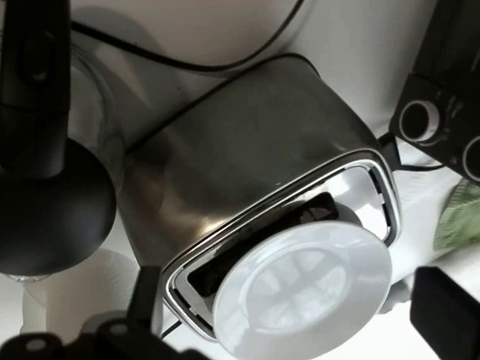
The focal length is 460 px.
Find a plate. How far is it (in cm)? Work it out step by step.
Pixel: (301, 293)
Edge pixels: (218, 341), (385, 245)
Size in pixels = √((385 - 218)² + (341 - 245)²) = 193 px
True size ≈ 17.0 cm
Distance from the camera = focal length × true size / size in pixels = 460 × 17.0 / 193 = 40.5 cm
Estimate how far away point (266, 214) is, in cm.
37.9
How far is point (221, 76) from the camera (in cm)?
48.3
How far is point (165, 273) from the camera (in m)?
0.390
